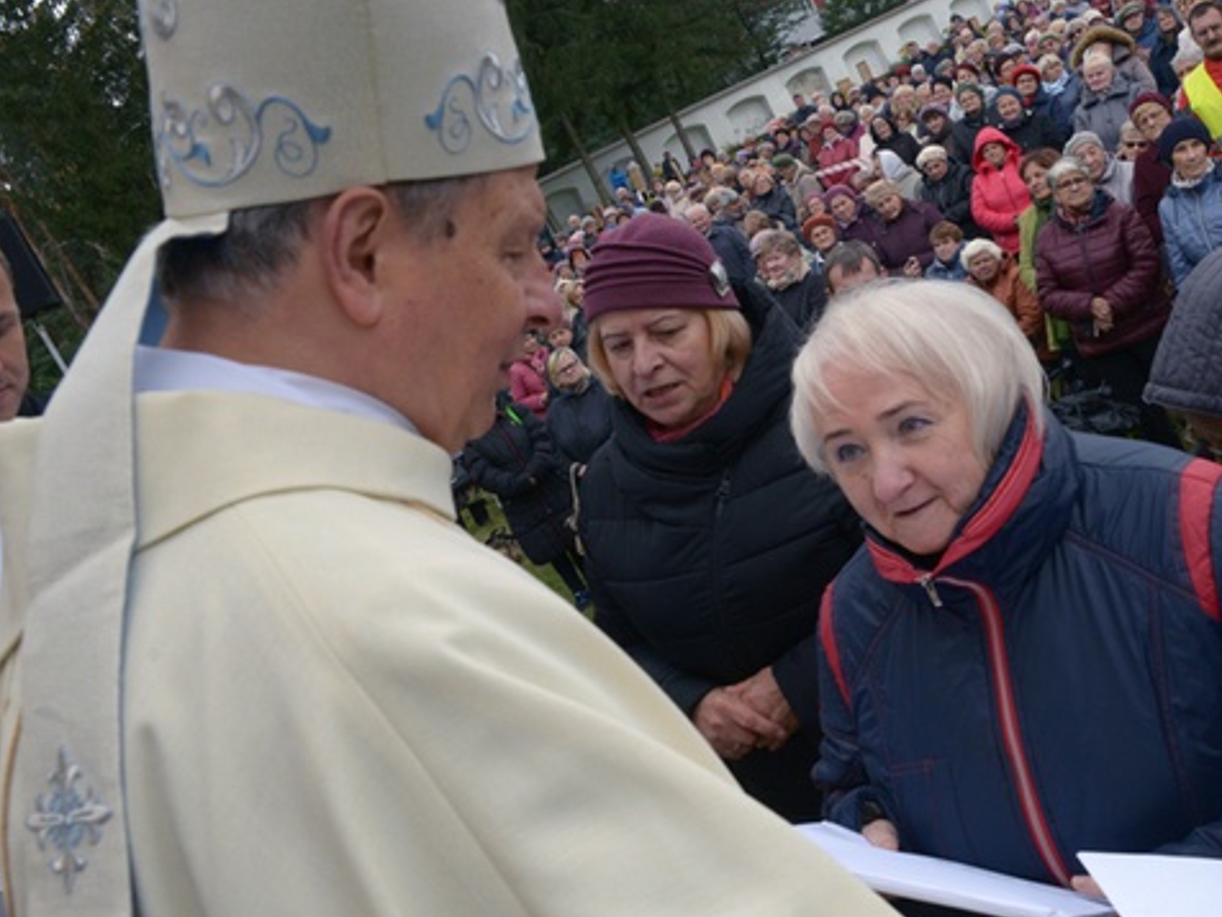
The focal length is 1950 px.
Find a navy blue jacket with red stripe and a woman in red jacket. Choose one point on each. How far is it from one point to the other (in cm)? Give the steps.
Navy blue jacket with red stripe: at (1094, 663), depth ≈ 172.8 cm
Woman in red jacket: at (1105, 291), depth ≈ 477.9 cm
Offset in the image plane ≈ 78.6 cm
Depth offset = 477.9 - 172.8 = 305.1 cm
Straight-line distance = √(offset in the image plane² + depth offset²) = √(78.6² + 305.1²) = 315.1 cm
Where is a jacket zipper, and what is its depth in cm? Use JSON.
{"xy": [1012, 730], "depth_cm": 174.2}
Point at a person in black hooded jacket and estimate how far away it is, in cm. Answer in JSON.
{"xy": [709, 507], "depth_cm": 234.0}
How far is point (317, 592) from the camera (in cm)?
114.9
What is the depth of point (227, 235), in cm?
125.3
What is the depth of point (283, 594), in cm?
114.8
